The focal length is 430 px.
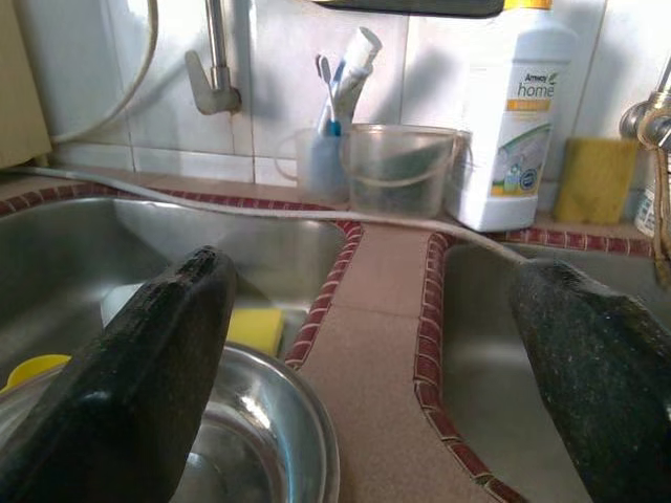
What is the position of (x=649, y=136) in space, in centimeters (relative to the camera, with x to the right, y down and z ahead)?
(31.1, -10.6, 41.5)

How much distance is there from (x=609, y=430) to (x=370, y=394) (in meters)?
0.166

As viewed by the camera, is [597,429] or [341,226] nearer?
[597,429]

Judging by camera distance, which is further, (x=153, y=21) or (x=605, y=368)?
(x=153, y=21)

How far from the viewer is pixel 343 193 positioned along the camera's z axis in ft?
1.645

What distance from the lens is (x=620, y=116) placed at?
1.499ft

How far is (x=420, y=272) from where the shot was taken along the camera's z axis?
1.159 ft

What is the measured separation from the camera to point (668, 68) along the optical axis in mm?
422

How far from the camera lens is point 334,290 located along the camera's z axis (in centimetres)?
32.4

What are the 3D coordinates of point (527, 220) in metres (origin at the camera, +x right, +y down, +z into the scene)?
(0.202, -0.025, 0.442)

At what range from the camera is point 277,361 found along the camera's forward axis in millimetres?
198

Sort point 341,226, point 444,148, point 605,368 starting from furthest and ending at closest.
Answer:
point 341,226 > point 444,148 > point 605,368

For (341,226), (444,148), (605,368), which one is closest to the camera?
(605,368)

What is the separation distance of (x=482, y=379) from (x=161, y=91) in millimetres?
544

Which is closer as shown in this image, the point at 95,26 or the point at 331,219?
the point at 331,219

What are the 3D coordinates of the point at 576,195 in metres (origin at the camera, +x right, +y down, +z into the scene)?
(0.266, -0.054, 0.464)

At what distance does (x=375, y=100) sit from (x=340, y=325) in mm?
326

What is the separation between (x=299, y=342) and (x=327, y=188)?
0.867ft

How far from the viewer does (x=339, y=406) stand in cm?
21.5

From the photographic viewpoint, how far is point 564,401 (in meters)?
0.079

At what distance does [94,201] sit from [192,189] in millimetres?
124

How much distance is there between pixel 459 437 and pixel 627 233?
371 millimetres

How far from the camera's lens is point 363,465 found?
0.184 metres
